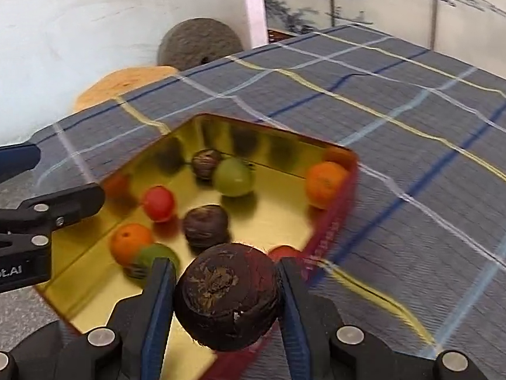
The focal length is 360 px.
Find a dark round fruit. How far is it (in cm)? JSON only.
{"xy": [226, 297], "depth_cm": 10.0}
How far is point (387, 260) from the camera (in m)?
0.248
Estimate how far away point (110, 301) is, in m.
0.257
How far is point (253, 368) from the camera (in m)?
0.202
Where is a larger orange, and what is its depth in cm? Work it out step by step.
Location: (324, 178)
Edges: (309, 202), (334, 162)
Size in pixels = sqrt((334 - 309)^2 + (202 - 162)^2) = 47 px
True size ≈ 3.9 cm
Distance = focal length * true size / size in pixels = 360 * 3.9 / 47 = 29.9 cm
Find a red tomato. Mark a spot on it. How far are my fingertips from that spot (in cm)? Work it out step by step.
Where the fingertips would meet: at (225, 276), depth ≈ 12.9 cm
Red tomato: at (159, 202), depth ≈ 30.4 cm
Forward = object depth - fingertip depth = 30.4 - 12.9 = 17.5 cm
Right of the fingertips ≈ -5.5 cm
Down from the fingertips ≈ -1.5 cm
Straight-line distance = sqrt(forward^2 + right^2 + down^2) = sqrt(17.5^2 + (-5.5)^2 + (-1.5)^2) = 18.4 cm
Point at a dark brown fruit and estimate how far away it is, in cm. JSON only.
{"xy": [204, 162], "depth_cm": 34.9}
